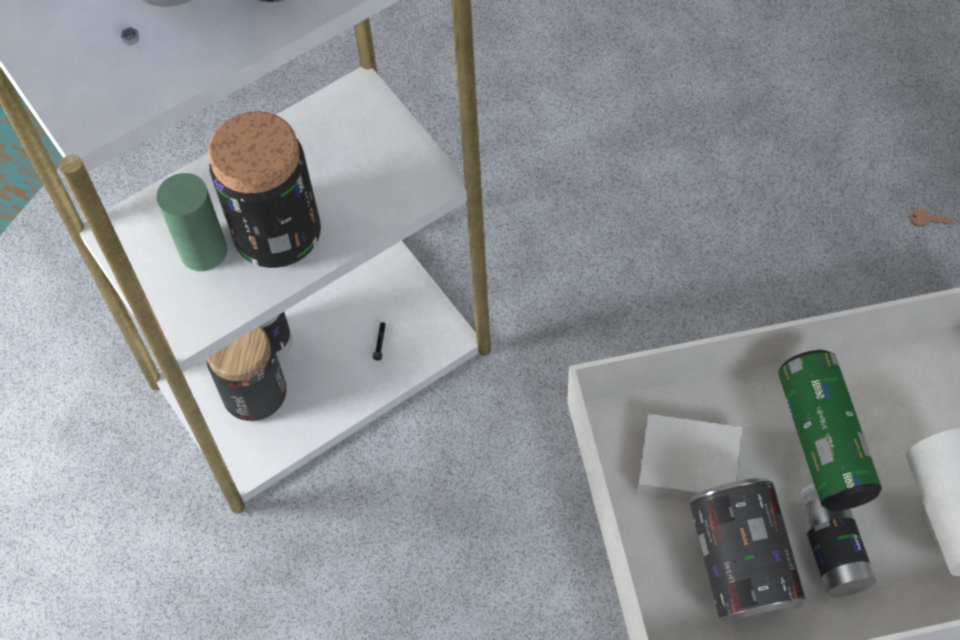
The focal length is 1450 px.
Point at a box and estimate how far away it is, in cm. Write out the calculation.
Position in the image: (687, 457)
Edges: (642, 454), (737, 467)
Span in pixels = √((737 − 642)² + (467 − 454)²) = 96 px
Physical span ≈ 8.6 cm
Depth = focal length × physical span / span in pixels = 1450 × 8.6 / 96 = 129.9 cm
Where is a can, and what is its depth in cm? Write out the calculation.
Position in the image: (746, 550)
Edges: (729, 483), (764, 616)
Span in pixels = √((764 − 729)² + (616 − 483)²) = 138 px
Physical span ≈ 11.2 cm
Depth = focal length × physical span / span in pixels = 1450 × 11.2 / 138 = 117.7 cm
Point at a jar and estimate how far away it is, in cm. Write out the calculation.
Position in the image: (264, 189)
Edges: (221, 204), (308, 175)
Span in pixels = √((308 − 221)² + (204 − 175)²) = 92 px
Physical span ≈ 6.6 cm
Depth = focal length × physical span / span in pixels = 1450 × 6.6 / 92 = 104.0 cm
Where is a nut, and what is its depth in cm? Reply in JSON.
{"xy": [130, 32], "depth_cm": 89.3}
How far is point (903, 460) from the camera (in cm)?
132.3
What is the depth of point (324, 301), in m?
1.411
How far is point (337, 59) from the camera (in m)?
1.575
